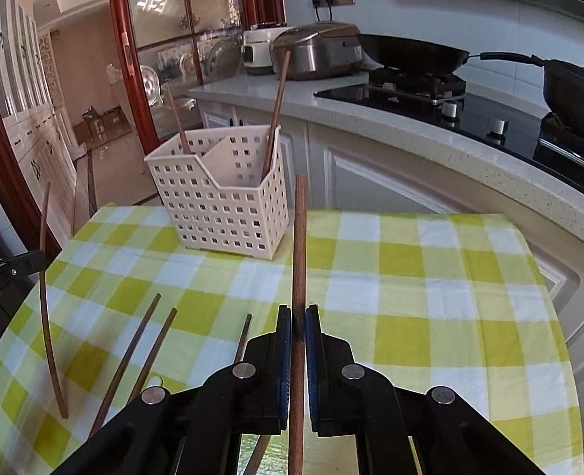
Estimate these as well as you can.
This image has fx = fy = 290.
additional distance the point at (116,89) beyond the point at (341,111): 134 centimetres
the point at (240,369) depth estimate: 8 centimetres
greater camera distance (the point at (346,74), the point at (531,273)): the point at (346,74)
estimated depth of the point at (279,338): 9 centimetres
